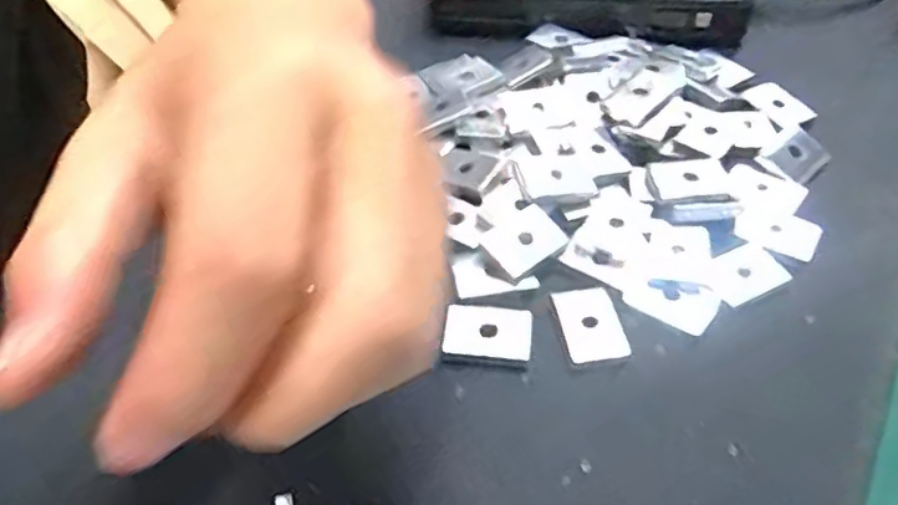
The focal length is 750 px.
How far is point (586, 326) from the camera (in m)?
0.247
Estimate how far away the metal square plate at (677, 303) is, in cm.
25.7
